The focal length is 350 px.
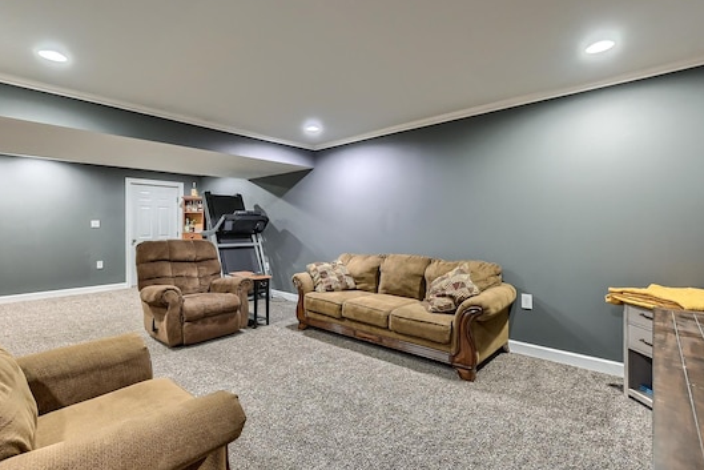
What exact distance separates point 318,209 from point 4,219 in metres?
4.55

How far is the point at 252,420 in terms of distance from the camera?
2.11 metres

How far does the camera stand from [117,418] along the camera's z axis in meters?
1.35

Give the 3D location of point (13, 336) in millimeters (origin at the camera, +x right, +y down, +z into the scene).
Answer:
(-3555, 1060, 3521)

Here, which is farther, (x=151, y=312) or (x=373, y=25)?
(x=151, y=312)

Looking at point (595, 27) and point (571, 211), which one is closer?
point (595, 27)

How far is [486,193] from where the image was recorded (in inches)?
139

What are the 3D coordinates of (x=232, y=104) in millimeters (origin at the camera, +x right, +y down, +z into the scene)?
(-1156, -1251, 3267)

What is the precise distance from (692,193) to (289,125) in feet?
11.7

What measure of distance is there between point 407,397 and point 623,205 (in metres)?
2.23

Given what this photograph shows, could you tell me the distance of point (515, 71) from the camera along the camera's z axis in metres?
2.66

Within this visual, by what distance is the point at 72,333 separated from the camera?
3702 millimetres

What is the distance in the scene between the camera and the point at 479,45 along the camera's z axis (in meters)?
2.27

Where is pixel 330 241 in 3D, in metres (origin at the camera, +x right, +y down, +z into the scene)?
(-0.32, 0.09, 4.95)

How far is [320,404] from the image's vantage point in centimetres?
233

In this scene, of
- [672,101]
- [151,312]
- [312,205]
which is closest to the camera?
[672,101]

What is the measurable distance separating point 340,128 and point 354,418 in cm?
309

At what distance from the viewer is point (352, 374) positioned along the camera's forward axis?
9.15ft

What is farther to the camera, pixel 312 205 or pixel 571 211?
pixel 312 205

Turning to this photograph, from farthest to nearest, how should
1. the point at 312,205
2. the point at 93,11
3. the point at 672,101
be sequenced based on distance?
the point at 312,205 → the point at 672,101 → the point at 93,11

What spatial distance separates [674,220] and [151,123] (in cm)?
454

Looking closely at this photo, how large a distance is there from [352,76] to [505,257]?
85.9 inches

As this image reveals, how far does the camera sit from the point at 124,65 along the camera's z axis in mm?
2415
